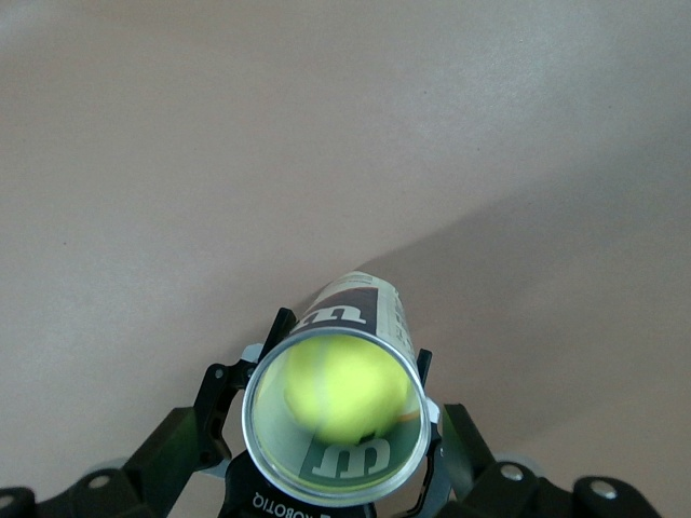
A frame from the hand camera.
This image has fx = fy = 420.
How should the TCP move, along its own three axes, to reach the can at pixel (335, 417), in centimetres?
0.5 to the right, then 1.4 down, then 2.3 forward
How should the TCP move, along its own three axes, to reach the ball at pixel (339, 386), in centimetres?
0.7 to the right, then 0.1 up, then 2.3 forward
